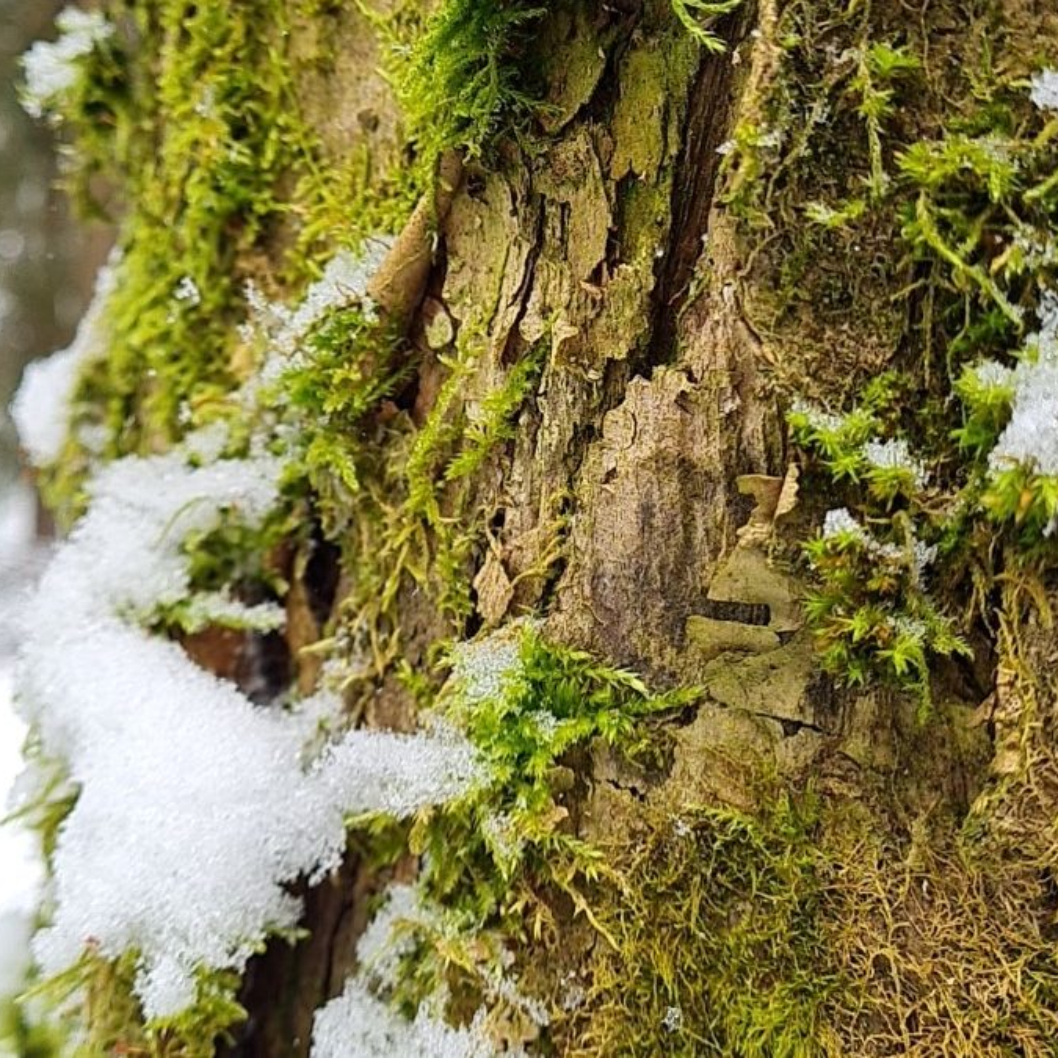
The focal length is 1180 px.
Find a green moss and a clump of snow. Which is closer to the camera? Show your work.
Green moss: at (521, 807), depth: about 22.9 cm
Clump of snow: at (187, 742), depth: about 26.3 cm
Comparison: 22.9 < 26.3
Answer: green moss
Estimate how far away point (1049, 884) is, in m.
0.20
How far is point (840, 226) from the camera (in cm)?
21.2
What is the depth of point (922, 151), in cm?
20.8
